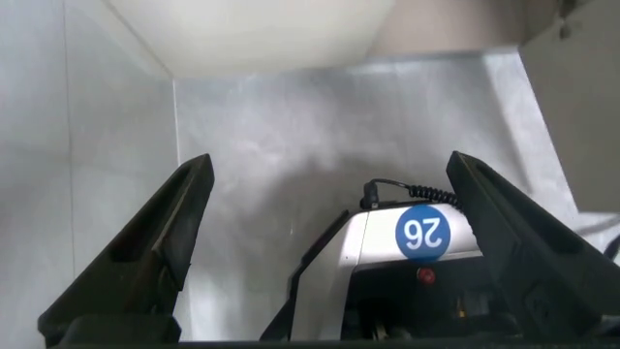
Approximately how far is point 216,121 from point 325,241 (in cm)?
41.6

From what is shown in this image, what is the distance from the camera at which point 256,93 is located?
30.15 inches

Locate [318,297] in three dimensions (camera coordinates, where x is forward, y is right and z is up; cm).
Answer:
(51.5, 1.8, -18.9)

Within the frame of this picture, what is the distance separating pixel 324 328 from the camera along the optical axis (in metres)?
0.509

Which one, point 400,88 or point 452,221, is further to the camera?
point 400,88

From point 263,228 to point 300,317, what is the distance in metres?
0.273

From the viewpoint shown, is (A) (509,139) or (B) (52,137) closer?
(B) (52,137)

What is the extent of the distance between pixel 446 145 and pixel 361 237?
433 millimetres

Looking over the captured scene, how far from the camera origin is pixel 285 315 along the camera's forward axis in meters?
0.527

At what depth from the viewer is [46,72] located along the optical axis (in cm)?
34.4

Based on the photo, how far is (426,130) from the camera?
0.803 meters

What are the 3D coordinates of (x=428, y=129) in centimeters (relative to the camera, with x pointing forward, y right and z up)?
(80.4, 31.4, 13.6)

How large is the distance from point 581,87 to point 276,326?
0.735 m

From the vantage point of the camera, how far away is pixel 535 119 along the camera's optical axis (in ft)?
2.711

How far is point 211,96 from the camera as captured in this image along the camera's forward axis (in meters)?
0.755

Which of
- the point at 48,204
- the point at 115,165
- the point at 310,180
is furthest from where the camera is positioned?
the point at 310,180

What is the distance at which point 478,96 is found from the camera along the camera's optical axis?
0.822 m

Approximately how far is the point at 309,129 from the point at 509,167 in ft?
1.753

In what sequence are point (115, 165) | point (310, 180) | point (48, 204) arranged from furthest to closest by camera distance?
point (310, 180), point (115, 165), point (48, 204)

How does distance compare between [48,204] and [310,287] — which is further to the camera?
[310,287]

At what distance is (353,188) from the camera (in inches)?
30.46

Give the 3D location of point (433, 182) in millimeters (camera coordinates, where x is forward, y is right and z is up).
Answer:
(791, 320, -2)

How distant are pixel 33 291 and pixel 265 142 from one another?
527 mm
